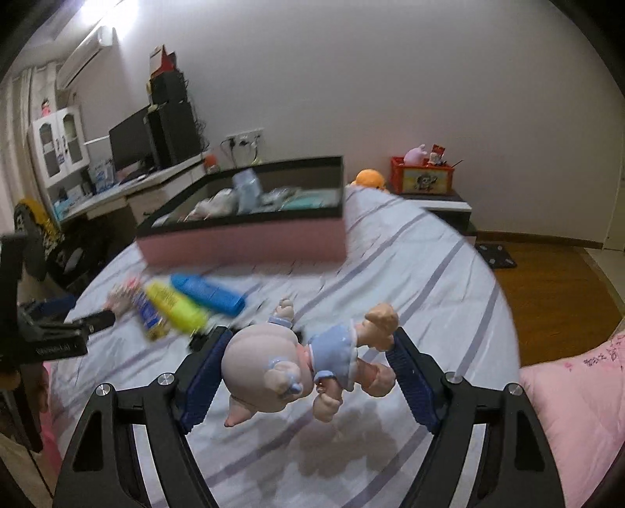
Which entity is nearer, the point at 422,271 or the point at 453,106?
the point at 422,271

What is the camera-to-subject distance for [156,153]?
1.040 m

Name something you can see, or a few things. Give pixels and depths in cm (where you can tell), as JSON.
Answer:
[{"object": "striped bed", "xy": [429, 273], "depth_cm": 20.2}, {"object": "blue dress", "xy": [333, 348], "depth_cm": 9.0}, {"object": "pink quilt", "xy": [578, 390]}, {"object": "red crate", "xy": [422, 176], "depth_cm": 106.5}]

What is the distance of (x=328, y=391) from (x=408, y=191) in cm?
124.9

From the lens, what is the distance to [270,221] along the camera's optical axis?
0.228 m

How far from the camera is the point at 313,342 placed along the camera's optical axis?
9.6cm

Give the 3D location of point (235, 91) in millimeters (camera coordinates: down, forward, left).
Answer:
(-1037, 1092, 418)

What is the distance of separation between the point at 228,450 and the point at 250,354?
8.0cm

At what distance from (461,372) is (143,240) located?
1.201ft

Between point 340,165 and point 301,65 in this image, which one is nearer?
point 340,165

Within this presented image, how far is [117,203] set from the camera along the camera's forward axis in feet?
3.375

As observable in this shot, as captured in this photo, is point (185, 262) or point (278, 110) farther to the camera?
point (278, 110)

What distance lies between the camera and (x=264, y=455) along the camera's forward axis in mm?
103

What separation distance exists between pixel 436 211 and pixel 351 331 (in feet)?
3.698

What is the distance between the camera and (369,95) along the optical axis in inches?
40.47

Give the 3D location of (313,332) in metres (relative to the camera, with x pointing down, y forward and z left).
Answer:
(0.047, 0.172, -0.004)

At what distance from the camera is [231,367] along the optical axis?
8.5 centimetres

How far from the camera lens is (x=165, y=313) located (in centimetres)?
19.8
